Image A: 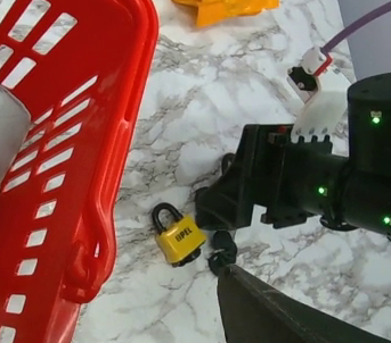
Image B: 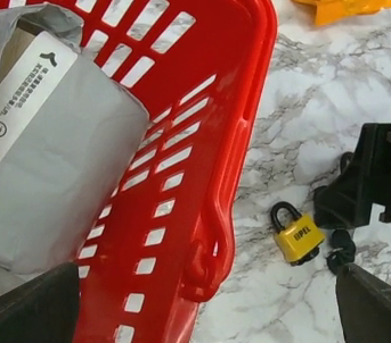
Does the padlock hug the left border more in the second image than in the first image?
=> no
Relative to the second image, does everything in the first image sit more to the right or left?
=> left
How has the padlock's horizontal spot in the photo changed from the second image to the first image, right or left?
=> left
